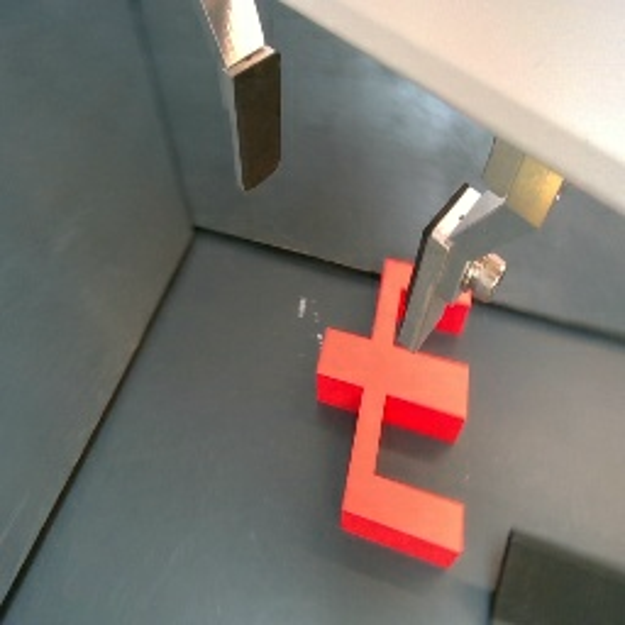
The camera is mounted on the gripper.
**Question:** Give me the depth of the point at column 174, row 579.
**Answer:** About 233 mm from the camera.

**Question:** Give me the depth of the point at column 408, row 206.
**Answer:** About 321 mm from the camera.

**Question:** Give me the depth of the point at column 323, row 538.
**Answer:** About 241 mm from the camera.

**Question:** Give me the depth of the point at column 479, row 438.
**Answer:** About 268 mm from the camera.

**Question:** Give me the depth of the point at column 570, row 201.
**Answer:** About 292 mm from the camera.

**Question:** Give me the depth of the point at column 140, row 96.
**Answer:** About 348 mm from the camera.

